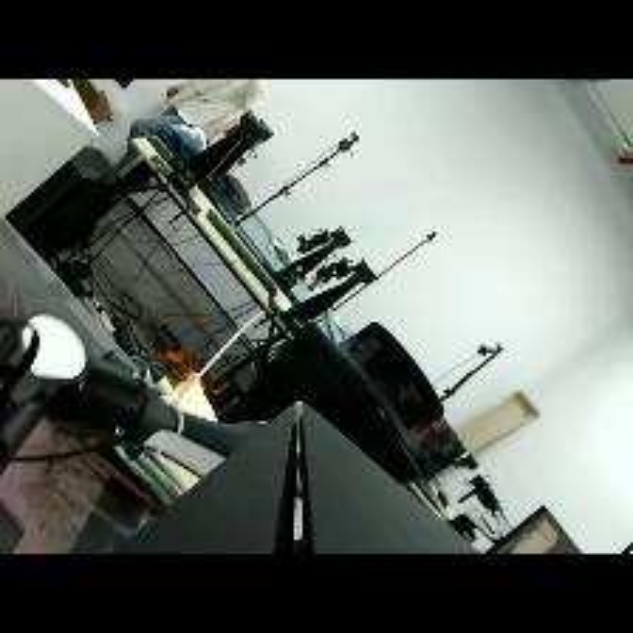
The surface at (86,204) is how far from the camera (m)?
Maybe 2.85 metres.
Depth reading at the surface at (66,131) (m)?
I'd estimate 2.43 metres.
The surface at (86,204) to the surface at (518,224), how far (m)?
I'd say 3.22 metres.
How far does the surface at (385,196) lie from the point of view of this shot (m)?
Estimated at 4.76 metres.
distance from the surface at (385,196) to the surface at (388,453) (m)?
It's about 3.28 metres.
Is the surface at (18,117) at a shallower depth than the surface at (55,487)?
Nope.
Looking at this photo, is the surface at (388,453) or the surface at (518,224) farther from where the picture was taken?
Farther: the surface at (518,224)
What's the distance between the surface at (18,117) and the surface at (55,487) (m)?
It comes to 1.78 metres.
